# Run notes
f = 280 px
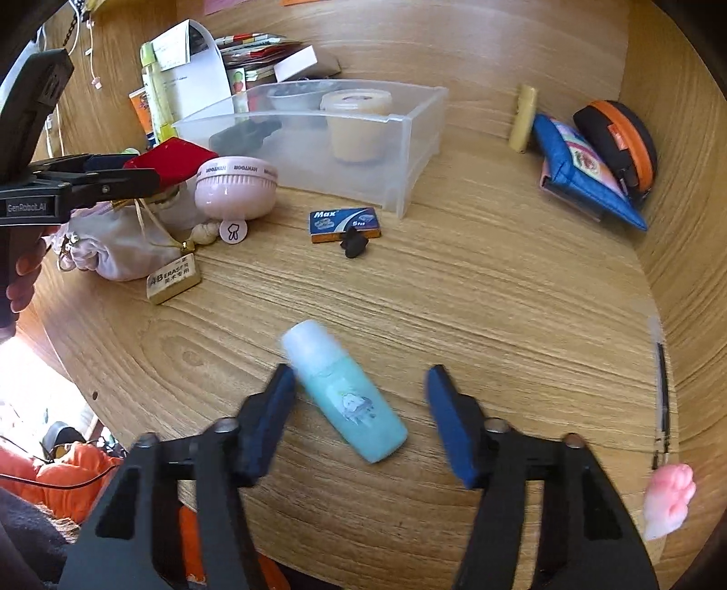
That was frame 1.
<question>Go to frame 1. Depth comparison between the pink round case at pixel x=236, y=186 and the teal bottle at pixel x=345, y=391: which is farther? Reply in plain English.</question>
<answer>The pink round case lies farther out.</answer>
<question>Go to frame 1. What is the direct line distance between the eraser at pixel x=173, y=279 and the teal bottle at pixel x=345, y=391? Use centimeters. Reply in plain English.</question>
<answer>Best guess: 13 cm.</answer>
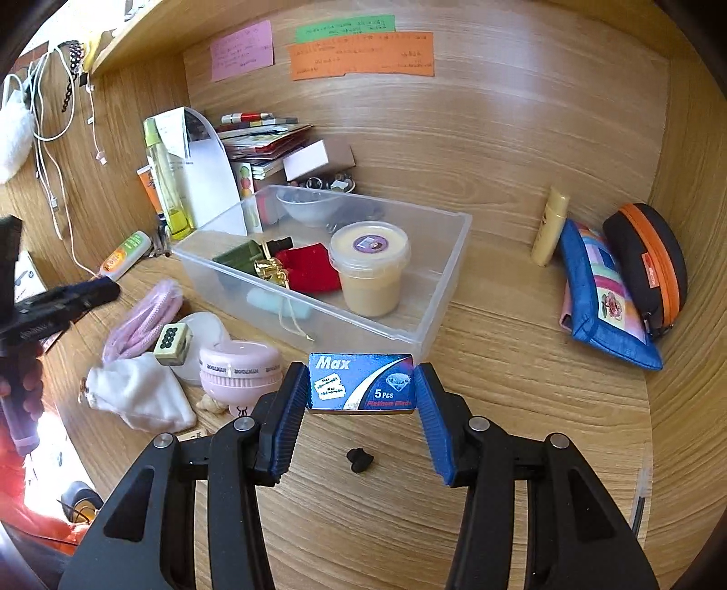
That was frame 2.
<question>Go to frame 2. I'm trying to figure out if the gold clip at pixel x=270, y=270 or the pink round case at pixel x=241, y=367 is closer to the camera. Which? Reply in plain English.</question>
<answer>Closer: the pink round case</answer>
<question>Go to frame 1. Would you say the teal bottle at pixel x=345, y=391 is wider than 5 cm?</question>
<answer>no</answer>
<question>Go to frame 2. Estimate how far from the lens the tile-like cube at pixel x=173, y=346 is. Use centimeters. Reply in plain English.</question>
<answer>18 cm, roughly.</answer>
